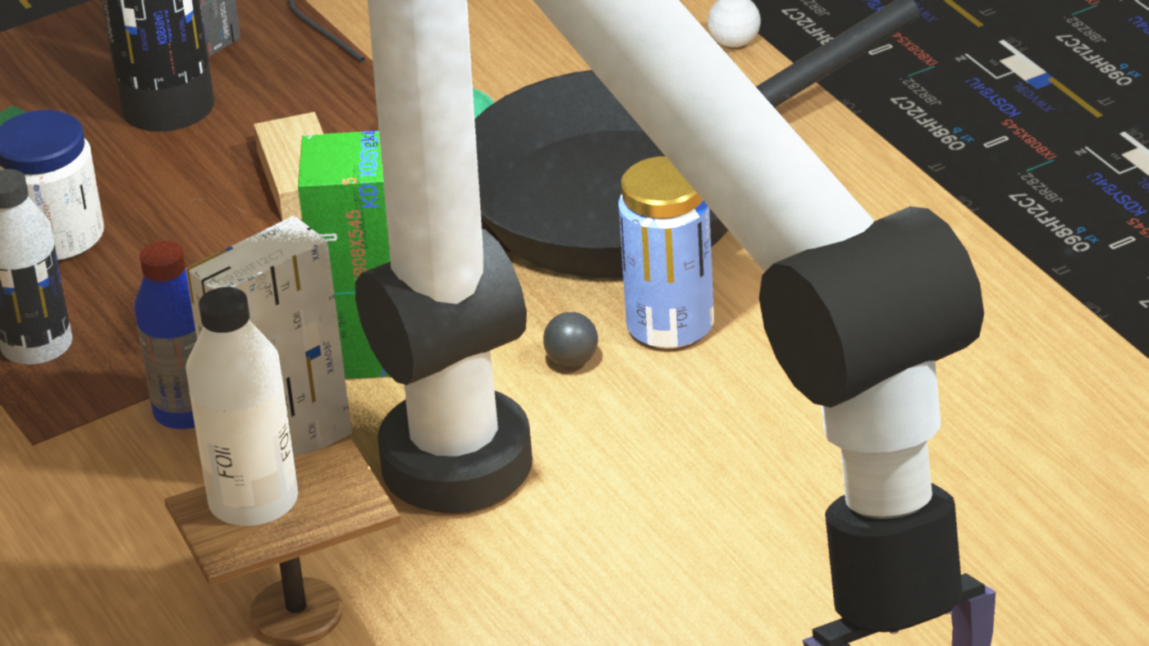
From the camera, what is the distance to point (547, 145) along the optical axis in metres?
2.583

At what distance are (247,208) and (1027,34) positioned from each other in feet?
5.823

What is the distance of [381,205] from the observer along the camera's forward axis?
2.277 meters

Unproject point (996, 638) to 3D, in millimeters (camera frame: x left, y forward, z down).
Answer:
(-271, 2116, 202)

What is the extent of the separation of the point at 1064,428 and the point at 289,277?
543 millimetres

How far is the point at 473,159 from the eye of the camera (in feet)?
6.924

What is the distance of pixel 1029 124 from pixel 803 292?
2.311m

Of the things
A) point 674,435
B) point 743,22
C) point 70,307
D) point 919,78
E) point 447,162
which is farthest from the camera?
point 919,78

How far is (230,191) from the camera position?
256.6 cm

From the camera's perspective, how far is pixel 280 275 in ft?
7.234

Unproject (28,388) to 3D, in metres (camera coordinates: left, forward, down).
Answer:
(0.394, 2.381, 0.048)

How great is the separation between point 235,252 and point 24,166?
1.000 feet

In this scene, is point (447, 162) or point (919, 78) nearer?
point (447, 162)

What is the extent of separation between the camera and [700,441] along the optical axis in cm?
229.1

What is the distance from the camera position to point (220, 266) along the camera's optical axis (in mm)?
2200

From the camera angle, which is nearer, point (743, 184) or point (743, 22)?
point (743, 184)

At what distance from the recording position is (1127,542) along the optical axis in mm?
2182
